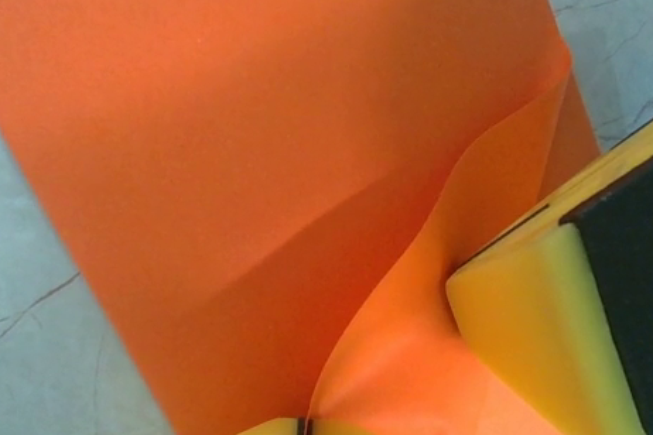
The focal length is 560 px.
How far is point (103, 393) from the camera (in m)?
0.085
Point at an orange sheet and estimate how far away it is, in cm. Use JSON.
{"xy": [239, 95], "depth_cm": 8.7}
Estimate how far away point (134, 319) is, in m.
0.085
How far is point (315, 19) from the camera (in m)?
0.090
